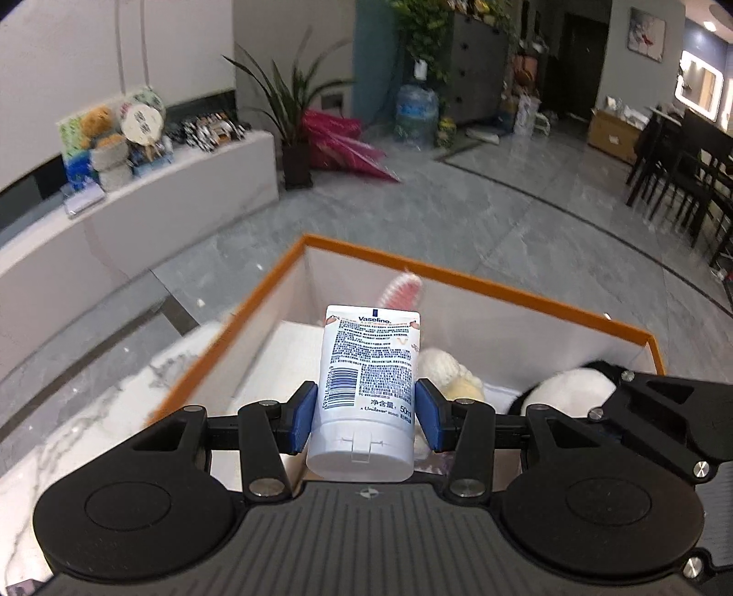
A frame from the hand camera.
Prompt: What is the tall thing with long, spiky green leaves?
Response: It is a potted plant.

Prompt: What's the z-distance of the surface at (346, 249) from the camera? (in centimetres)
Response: ~23.2 centimeters

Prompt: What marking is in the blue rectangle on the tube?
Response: A barcode

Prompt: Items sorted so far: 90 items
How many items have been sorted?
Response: 90 items

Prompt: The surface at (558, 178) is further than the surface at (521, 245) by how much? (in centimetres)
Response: ~61.2 centimeters

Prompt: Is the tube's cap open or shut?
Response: The tube's cap is shut.

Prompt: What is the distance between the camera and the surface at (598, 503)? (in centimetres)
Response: ~4.6 centimeters

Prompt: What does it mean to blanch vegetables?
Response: Boil briefly, then cool in iced water

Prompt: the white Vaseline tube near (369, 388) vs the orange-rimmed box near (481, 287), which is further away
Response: The orange-rimmed box

